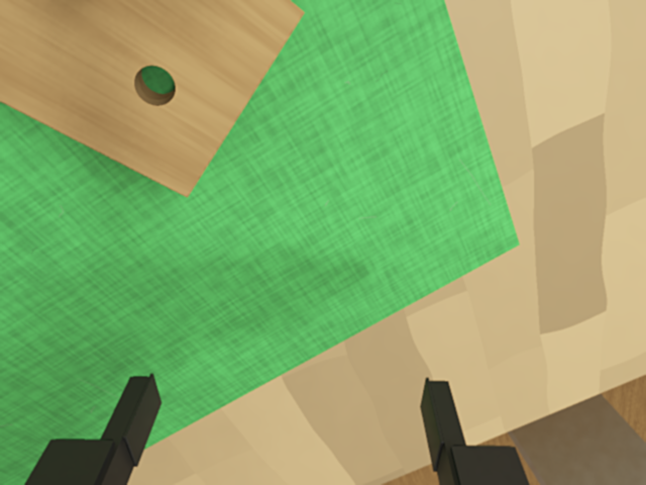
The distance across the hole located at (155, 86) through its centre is 1.1 cm.
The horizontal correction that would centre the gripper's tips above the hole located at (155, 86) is 8.1 cm.
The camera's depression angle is 56°.
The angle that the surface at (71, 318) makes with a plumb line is 90°.
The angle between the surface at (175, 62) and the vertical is 90°.
